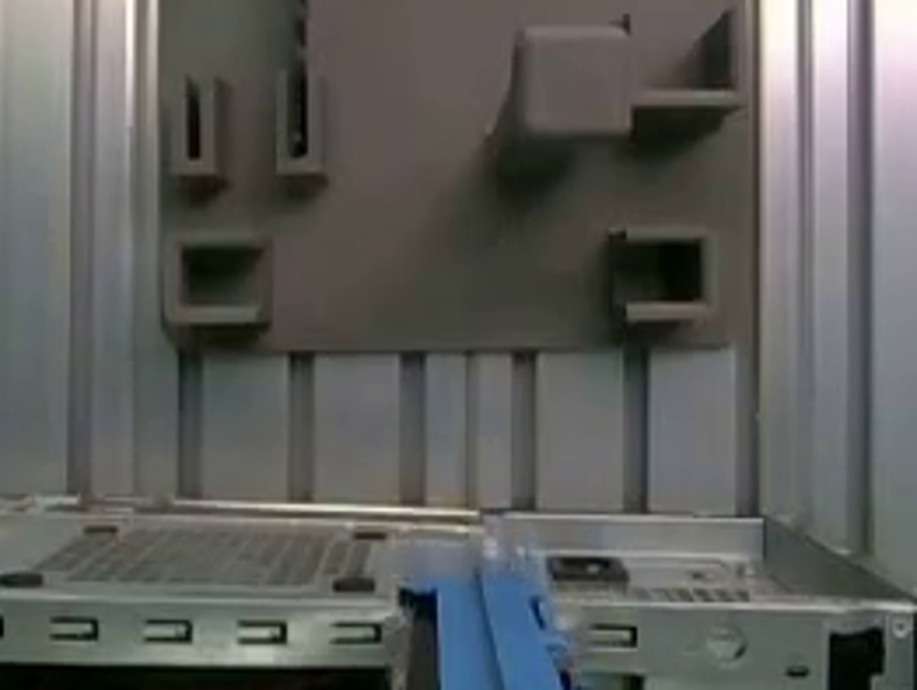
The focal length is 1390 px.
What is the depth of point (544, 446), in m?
0.488
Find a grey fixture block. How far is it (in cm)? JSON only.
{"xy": [456, 50], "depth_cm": 48.2}
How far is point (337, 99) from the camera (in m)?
0.483
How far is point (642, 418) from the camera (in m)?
0.490
